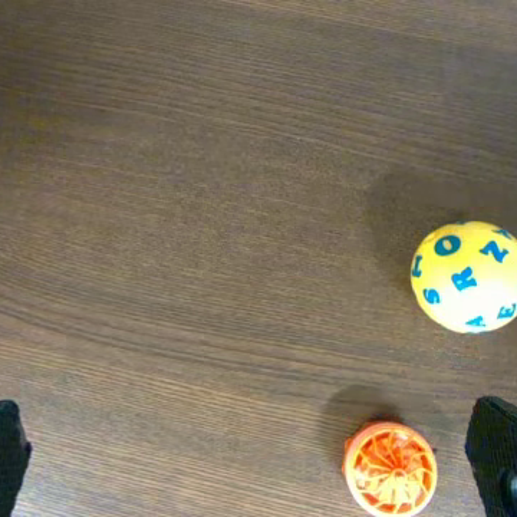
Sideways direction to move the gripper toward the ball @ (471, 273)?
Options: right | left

right

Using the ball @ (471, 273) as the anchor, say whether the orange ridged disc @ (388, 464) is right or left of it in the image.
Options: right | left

left

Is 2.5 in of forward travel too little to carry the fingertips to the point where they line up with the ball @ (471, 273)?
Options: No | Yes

Yes

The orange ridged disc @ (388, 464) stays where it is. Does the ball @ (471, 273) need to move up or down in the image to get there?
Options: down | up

down

